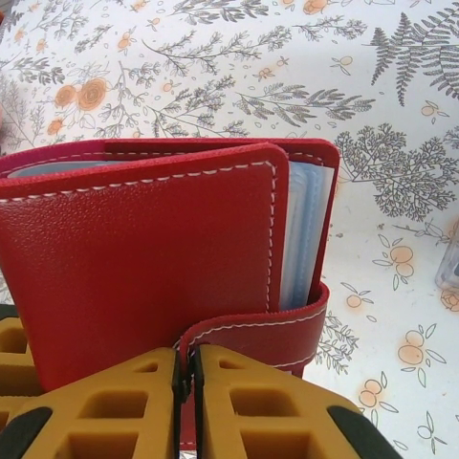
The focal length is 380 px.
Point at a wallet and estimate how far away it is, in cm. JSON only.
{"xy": [131, 257], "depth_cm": 7.9}
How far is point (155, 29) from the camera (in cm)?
39.5
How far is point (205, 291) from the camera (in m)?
0.086
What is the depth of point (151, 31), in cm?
39.6
